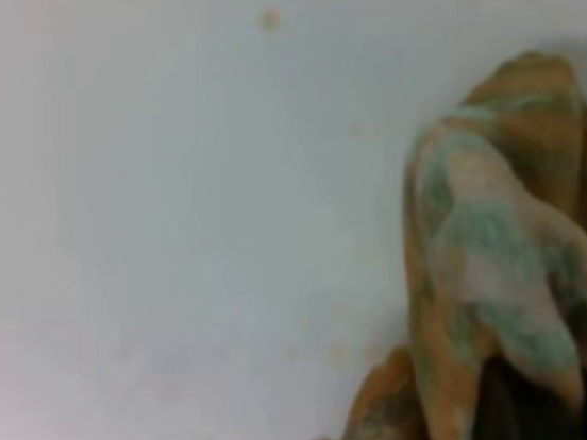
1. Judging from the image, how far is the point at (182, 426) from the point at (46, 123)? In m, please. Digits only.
0.084
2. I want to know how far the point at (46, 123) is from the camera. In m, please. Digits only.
0.164
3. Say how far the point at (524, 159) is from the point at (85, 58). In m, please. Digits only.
0.107
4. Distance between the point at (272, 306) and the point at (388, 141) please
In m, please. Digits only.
0.048
